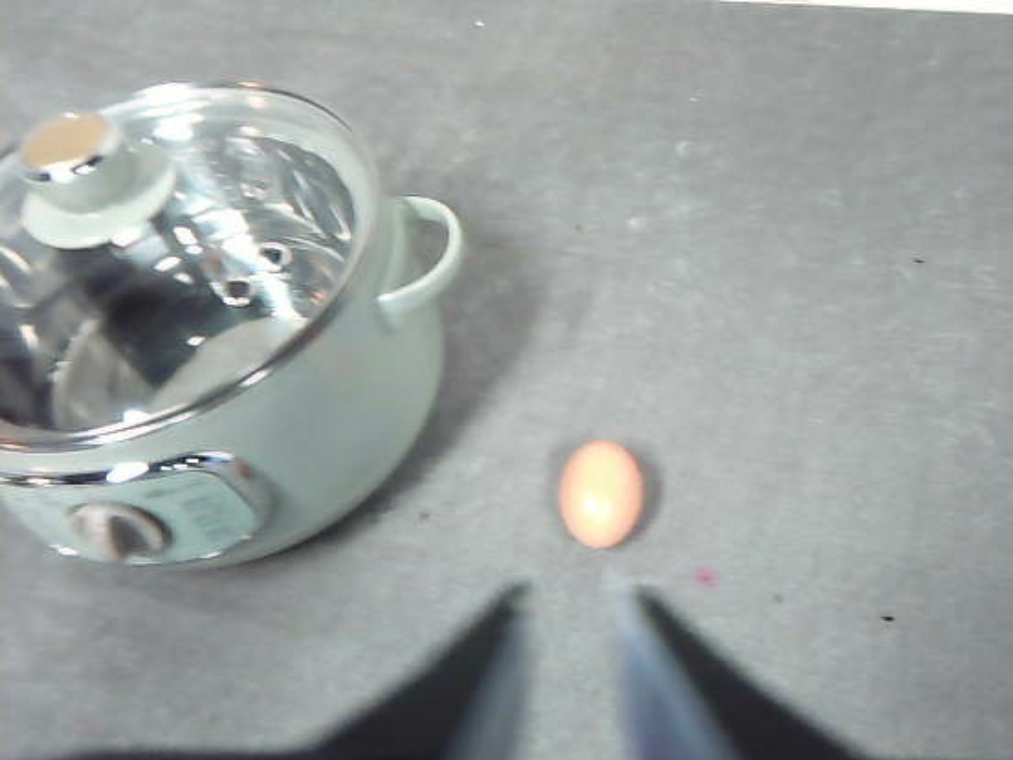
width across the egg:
4.4 cm.
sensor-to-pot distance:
37.7 cm.
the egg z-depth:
41.6 cm.
